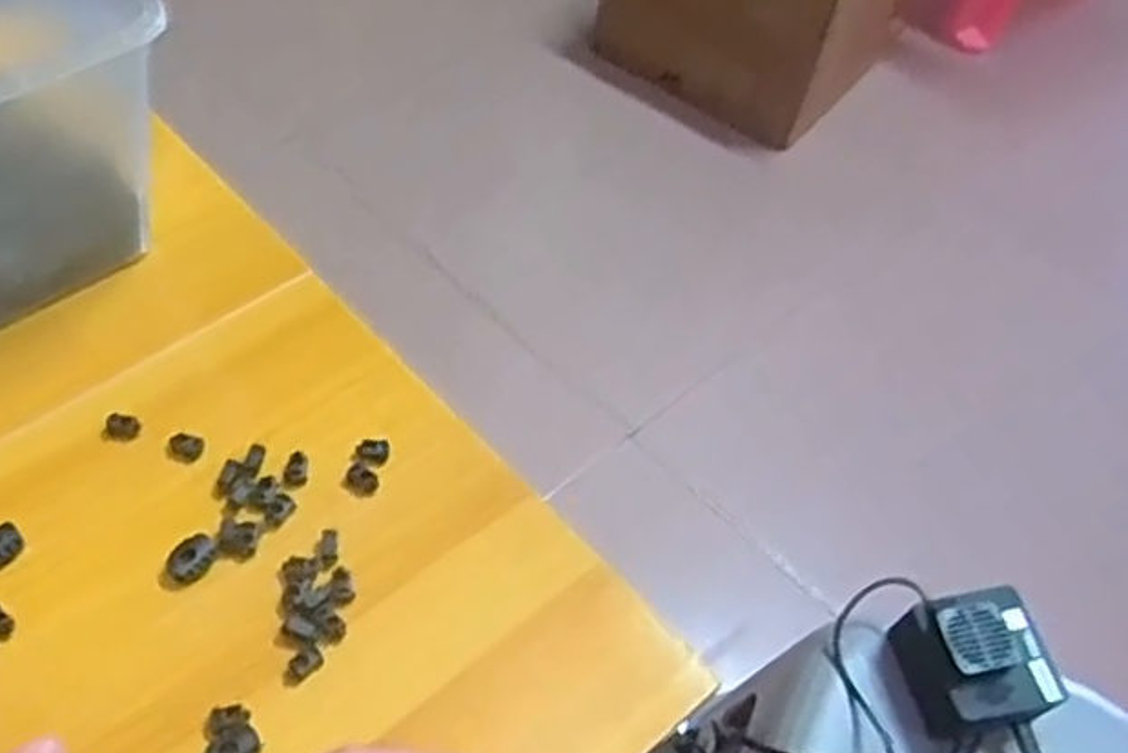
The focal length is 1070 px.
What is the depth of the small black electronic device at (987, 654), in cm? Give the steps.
Opposite edges: (947, 595), (1004, 727)
Actual size: about 9.0 cm
Apparent size = sqrt((1004 - 947)^2 + (727 - 595)^2) = 144 px
Distance = focal length * actual size / apparent size = 1070 * 9.0 / 144 = 66.9 cm
